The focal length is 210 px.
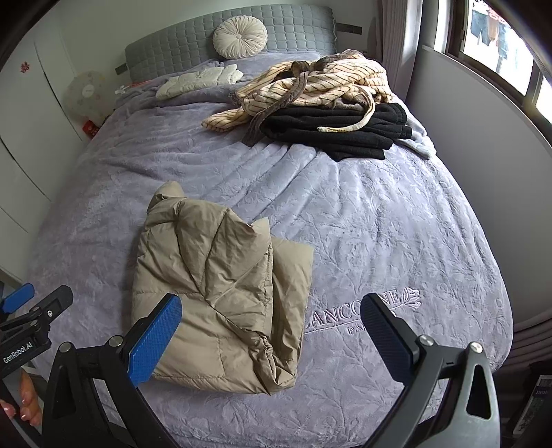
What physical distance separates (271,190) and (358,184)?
0.217m

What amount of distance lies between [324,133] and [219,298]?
49.0 cm

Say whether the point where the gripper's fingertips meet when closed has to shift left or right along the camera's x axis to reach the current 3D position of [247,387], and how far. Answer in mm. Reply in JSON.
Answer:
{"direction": "left", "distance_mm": 33}

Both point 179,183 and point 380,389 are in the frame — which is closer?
point 380,389

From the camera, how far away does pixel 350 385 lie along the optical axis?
0.269m

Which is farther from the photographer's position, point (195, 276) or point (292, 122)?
point (292, 122)

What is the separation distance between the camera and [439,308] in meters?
0.309

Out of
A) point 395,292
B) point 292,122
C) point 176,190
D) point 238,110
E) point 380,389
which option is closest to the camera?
point 380,389

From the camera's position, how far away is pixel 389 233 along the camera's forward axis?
41.4 cm

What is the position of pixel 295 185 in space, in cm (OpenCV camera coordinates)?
(6.0, -12.2, 50.4)

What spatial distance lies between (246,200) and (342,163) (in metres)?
0.281

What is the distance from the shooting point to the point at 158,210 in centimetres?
37.7

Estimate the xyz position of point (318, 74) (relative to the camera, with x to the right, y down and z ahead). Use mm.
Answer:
(145, -488, 498)

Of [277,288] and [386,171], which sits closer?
[277,288]

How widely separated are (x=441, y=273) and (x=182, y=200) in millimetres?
551

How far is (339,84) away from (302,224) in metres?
0.453

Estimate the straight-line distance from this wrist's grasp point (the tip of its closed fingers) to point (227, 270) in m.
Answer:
0.192

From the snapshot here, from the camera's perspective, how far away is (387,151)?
0.546m

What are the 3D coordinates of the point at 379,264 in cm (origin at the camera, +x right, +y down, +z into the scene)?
(21.4, 5.7, 38.0)

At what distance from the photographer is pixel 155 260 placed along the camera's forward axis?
33.7 cm

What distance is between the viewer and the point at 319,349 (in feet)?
1.020

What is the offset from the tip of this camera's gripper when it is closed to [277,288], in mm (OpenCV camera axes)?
(9, 47, 198)

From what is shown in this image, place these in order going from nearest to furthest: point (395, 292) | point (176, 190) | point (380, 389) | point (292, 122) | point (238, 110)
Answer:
point (380, 389), point (395, 292), point (176, 190), point (292, 122), point (238, 110)

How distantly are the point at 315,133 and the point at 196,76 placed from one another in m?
0.898

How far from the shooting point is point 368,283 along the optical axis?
0.364 meters

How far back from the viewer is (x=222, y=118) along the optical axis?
0.642 m

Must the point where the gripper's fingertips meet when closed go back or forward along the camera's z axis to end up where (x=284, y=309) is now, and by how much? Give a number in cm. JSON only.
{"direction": "forward", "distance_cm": 17.9}
